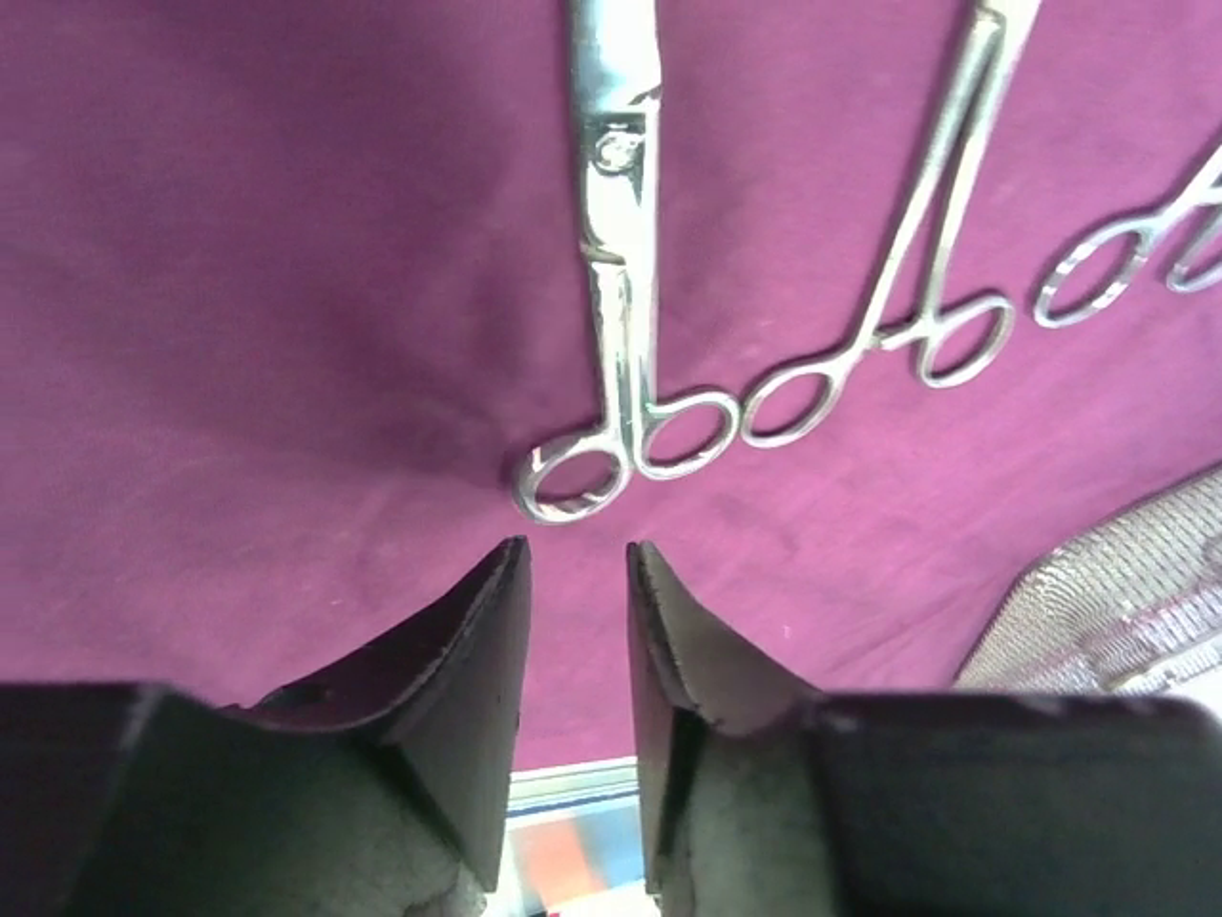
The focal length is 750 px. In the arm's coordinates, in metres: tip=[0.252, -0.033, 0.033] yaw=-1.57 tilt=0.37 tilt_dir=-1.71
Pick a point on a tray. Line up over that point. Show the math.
Tray: at (1129, 595)
Going straight down, the gripper lands at: (552, 478)
Gap right in the picture ≈ 0.256 m
Gap up in the picture ≈ -0.179 m
Picture right, in the arm's axes = (cos(yaw), sin(yaw)) = (cos(-1.57), sin(-1.57)) = (0.001, -1.000)
Picture up, in the arm's axes = (-sin(yaw), cos(yaw)) = (1.000, 0.001)
Move = gap right × picture right + gap up × picture up = 0.256 × (0.001, -1.000) + (-0.179) × (1.000, 0.001) = (-0.179, -0.256) m
Goal = tip + move = (0.252, -0.033) + (-0.179, -0.256) = (0.073, -0.289) m
Length of the move = √((-0.179)² + (-0.256)²) = 0.312 m
Lined up before moving (within 0.02 m)? 0.312 ≥ 0.02, so no
